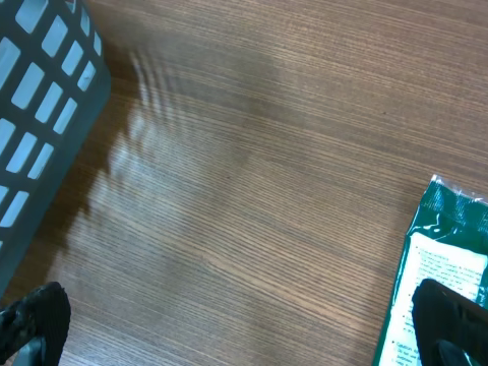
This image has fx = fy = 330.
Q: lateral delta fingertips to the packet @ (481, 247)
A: Should be 172 mm right.
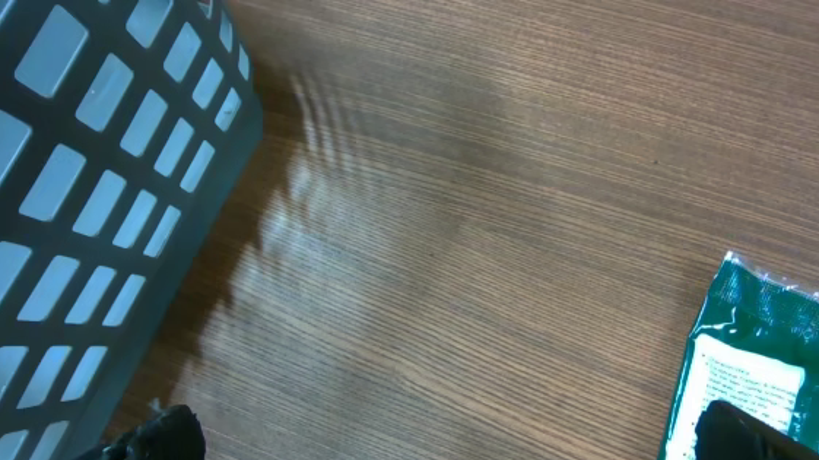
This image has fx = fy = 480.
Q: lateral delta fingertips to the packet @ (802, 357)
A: Should be 175 mm right.
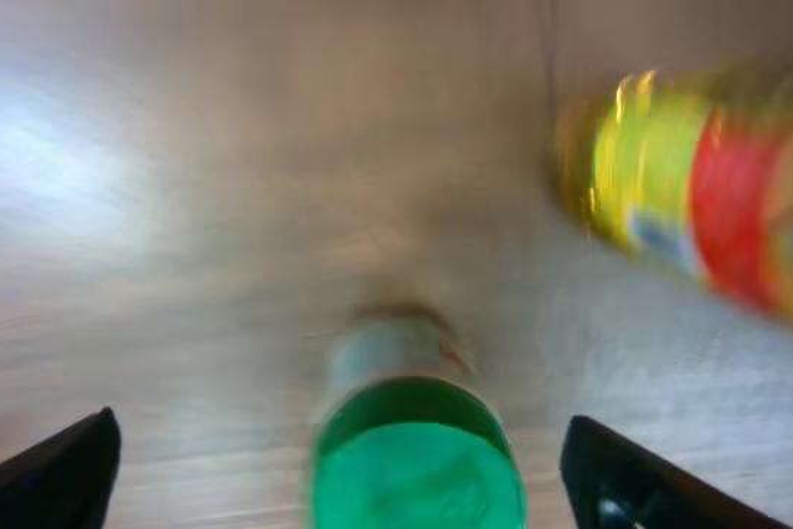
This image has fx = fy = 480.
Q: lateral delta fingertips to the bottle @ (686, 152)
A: Should be 86 mm right.
